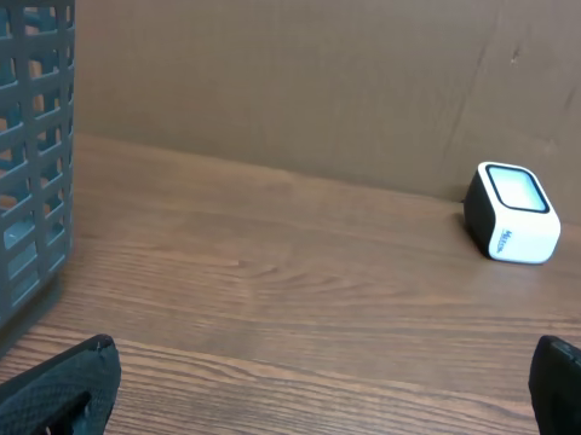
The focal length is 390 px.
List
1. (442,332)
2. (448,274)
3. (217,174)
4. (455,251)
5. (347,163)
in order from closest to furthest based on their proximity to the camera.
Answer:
(442,332) < (448,274) < (455,251) < (217,174) < (347,163)

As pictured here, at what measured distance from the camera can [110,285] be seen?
13.78 inches

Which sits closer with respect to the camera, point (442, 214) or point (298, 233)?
point (298, 233)

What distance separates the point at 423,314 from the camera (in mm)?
374

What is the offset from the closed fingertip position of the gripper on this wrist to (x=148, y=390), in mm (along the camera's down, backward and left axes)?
(83, -175, 101)

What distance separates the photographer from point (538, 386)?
0.087m

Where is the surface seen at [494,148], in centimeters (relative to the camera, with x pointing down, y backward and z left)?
(-10.8, -58.5, -31.5)

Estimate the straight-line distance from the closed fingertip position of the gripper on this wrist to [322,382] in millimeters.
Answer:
218

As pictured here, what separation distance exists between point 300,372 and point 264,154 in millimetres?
413

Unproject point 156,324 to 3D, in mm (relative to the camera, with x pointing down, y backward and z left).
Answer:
(86, -320, 106)

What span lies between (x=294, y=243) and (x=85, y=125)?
17.31 inches

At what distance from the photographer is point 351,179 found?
2.101 feet

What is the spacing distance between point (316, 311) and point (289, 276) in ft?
0.174

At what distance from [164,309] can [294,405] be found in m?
0.135

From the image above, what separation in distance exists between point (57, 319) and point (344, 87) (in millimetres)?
459

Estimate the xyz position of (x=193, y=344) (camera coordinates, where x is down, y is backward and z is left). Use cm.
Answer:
(9.8, -30.7, 7.4)

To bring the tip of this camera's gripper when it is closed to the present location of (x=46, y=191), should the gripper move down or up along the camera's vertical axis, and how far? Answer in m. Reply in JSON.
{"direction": "up", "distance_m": 0.051}

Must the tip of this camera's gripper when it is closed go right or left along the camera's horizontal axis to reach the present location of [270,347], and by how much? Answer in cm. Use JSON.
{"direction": "left", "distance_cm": 2.1}

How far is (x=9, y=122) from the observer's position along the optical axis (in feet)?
0.740

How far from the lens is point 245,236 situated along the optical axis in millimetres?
448

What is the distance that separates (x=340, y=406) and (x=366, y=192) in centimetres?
37.8

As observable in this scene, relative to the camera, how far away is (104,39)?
598 millimetres

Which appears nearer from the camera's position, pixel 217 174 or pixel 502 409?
pixel 502 409

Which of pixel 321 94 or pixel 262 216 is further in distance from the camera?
pixel 321 94

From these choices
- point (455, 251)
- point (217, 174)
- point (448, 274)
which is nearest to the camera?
point (448, 274)

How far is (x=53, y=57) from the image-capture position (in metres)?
0.237

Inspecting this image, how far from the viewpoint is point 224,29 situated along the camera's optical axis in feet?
1.858
